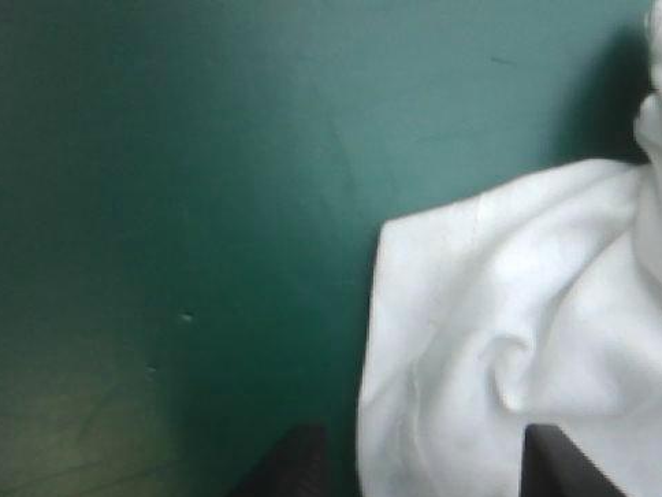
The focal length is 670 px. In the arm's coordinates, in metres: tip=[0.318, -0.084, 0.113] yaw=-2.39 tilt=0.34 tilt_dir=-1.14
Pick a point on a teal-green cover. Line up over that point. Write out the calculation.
Teal-green cover: at (170, 207)
Where the gripper would land: (425, 455)
Error right in the image ≈ -0.047 m
Error up in the image ≈ 0.049 m
Image right, in the arm's axes = (cos(yaw), sin(yaw)) = (cos(-2.39), sin(-2.39)) = (-0.731, -0.683)
Image up, in the arm's axes = (-sin(yaw), cos(yaw)) = (0.683, -0.731)
Move = error right × image right + error up × image up = -0.047 × (-0.731, -0.683) + 0.049 × (0.683, -0.731) = (0.068, -0.004) m
Goal = tip + move = (0.318, -0.084) + (0.068, -0.004) = (0.386, -0.088) m
Length of the move = √(0.068² + (-0.004)²) = 0.068 m
Lined up before the move (within 0.02 m)? 0.068 ≥ 0.02, so no
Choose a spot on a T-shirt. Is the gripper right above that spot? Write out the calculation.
T-shirt: at (565, 341)
Where the gripper would land: (425, 455)
Error right in the image ≈ 0.029 m
Error up in the image ≈ 0.021 m
Image right, in the arm's axes = (cos(yaw), sin(yaw)) = (cos(-2.39), sin(-2.39)) = (-0.731, -0.683)
Image up, in the arm's axes = (-sin(yaw), cos(yaw)) = (0.683, -0.731)
Move = error right × image right + error up × image up = 0.029 × (-0.731, -0.683) + 0.021 × (0.683, -0.731) = (-0.007, -0.035) m
Goal = tip + move = (0.318, -0.084) + (-0.007, -0.035) = (0.311, -0.119) m
Length of the move = √((-0.007)² + (-0.035)²) = 0.036 m
Lined up (within 0.02 m)? 0.036 ≥ 0.02, so no
